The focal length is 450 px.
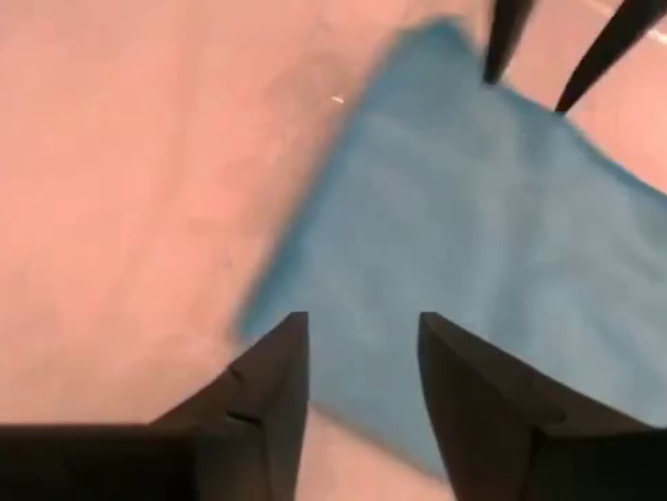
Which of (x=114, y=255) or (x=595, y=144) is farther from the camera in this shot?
(x=595, y=144)

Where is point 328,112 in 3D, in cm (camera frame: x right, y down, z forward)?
(-0.3, -6.7, 22.0)

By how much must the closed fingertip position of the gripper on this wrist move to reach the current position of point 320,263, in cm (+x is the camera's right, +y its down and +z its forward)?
(-1.3, -1.3, 8.5)

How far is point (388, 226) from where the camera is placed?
21.1 cm

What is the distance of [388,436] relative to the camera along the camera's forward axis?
181 millimetres

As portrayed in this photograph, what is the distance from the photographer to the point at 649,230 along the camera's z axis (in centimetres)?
27.1

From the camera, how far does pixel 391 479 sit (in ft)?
0.581

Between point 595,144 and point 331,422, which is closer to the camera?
point 331,422

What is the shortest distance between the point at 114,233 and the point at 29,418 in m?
0.069

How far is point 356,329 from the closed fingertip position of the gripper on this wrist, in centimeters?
8.3

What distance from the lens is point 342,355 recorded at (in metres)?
0.185

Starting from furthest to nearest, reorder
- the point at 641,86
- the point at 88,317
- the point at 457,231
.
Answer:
the point at 641,86 → the point at 457,231 → the point at 88,317

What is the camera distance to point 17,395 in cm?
14.5

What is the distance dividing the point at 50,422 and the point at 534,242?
0.745ft

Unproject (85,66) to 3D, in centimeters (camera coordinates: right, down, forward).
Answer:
(-10.4, -7.7, 18.5)

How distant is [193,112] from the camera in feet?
0.644

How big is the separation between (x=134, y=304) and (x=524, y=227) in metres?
0.191

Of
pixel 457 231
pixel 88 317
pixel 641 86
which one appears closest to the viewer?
pixel 88 317

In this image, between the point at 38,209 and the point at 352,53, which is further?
the point at 352,53

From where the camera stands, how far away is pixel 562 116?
27.6cm

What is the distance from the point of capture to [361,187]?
0.213 m

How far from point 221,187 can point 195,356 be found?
7.1 cm

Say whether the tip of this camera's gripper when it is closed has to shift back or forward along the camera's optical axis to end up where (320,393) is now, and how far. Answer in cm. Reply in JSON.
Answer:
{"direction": "forward", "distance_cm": 6.9}

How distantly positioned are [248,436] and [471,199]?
202 mm

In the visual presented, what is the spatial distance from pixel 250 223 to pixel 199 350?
0.056 m

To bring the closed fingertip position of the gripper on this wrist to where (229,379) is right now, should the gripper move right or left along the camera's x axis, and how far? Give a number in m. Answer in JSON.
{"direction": "left", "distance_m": 0.024}

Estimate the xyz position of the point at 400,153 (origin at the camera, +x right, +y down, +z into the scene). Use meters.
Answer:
(0.033, -0.048, 0.226)
